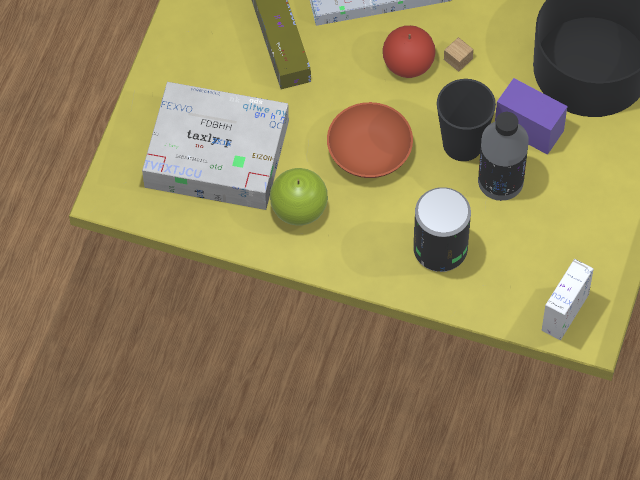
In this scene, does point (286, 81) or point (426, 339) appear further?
point (426, 339)

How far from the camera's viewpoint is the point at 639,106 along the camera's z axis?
3.723m

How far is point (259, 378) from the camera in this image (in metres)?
4.542

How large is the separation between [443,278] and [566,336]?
184 mm

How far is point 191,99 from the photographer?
3677mm

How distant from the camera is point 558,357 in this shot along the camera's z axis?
3548mm

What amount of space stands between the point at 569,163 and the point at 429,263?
0.258 metres

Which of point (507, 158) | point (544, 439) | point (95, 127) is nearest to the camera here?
point (507, 158)

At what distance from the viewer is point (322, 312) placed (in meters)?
4.599

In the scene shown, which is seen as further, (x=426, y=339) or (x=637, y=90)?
(x=426, y=339)

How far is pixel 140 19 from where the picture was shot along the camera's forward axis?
4.881m

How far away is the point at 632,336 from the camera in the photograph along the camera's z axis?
180.02 inches

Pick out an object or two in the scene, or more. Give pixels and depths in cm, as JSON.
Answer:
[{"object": "cup", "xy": [464, 117], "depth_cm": 368.8}, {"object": "bowl", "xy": [369, 140], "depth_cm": 369.7}]

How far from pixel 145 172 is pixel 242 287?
39.91 inches

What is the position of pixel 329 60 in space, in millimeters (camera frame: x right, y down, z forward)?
(13, -253, 3763)

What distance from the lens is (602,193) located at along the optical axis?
3.659 meters

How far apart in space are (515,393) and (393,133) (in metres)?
0.951

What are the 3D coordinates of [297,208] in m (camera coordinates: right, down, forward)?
(-0.030, -0.042, 3.584)
